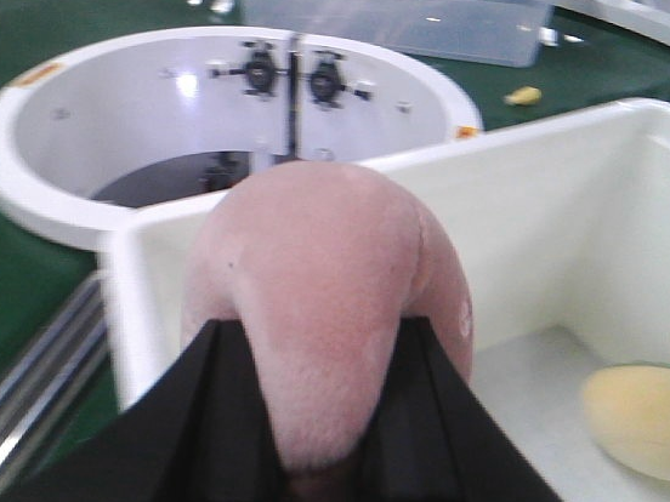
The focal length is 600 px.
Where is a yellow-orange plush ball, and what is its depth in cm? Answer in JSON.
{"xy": [653, 420], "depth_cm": 38.8}
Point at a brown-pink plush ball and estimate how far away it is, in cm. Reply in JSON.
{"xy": [319, 272], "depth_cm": 10.1}
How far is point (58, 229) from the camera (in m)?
0.572
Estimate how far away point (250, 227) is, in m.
0.109
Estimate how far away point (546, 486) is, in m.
0.073
